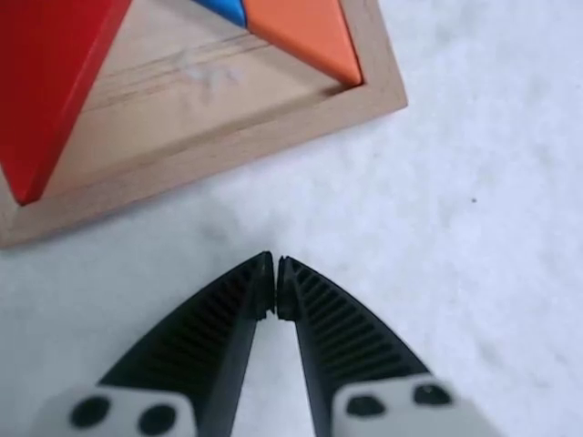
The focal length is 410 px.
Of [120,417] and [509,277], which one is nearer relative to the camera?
[120,417]

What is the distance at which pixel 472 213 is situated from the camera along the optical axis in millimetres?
156

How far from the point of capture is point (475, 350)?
0.16 m

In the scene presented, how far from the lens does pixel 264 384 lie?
150 millimetres

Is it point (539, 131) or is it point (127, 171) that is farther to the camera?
point (539, 131)

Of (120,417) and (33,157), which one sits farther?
(33,157)

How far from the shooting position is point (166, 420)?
0.07 meters

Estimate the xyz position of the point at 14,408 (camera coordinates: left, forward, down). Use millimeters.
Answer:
(100, 143, 66)

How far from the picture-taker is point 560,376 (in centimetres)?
16.2

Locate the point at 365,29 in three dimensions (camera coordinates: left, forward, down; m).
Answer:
(-0.022, 0.136, -0.063)

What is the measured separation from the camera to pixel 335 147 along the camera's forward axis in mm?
150

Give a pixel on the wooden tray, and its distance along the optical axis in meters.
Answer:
(228, 146), 0.135 meters

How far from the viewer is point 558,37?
15.6cm

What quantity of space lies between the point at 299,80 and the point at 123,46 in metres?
0.06

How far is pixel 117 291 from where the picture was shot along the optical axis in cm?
14.5

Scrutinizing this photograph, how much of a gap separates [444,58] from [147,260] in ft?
0.43

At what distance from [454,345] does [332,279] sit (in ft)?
0.17

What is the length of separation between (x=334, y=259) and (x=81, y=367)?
0.317 ft
